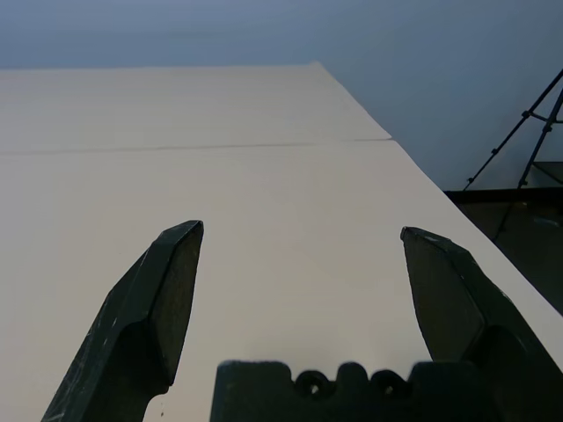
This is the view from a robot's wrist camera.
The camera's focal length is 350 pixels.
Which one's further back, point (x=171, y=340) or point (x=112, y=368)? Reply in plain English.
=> Probably point (x=171, y=340).
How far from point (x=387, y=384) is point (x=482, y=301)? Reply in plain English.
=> My estimate is 3.4 cm.
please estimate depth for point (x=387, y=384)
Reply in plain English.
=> Its depth is about 6.2 cm.
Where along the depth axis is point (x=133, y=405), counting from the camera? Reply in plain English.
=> About 7.1 cm from the camera.
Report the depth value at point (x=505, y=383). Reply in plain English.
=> Roughly 7.2 cm.
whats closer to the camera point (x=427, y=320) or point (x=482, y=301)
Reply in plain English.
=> The nearer one is point (x=482, y=301).
